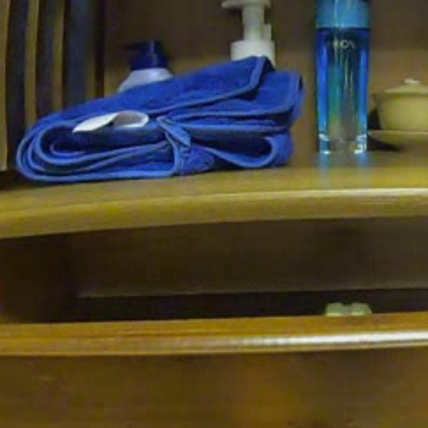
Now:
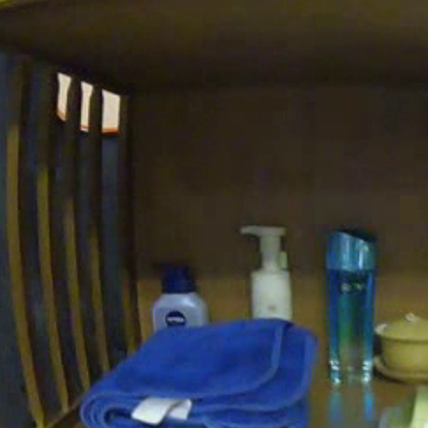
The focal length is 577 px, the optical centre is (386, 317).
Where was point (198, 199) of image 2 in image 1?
out of view
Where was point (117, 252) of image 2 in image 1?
[85, 40]
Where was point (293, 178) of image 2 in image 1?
out of view
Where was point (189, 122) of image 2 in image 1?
out of view
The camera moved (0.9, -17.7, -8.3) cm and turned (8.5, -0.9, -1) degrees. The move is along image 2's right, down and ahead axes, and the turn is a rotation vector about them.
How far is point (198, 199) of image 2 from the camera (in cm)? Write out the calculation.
In image 1: out of view, so can't triangulate
Depth ≈ 63.0 cm
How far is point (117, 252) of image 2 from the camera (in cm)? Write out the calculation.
In image 1: (85, 40)
Lens distortion: too large to triangulate
Depth ≈ 59.4 cm
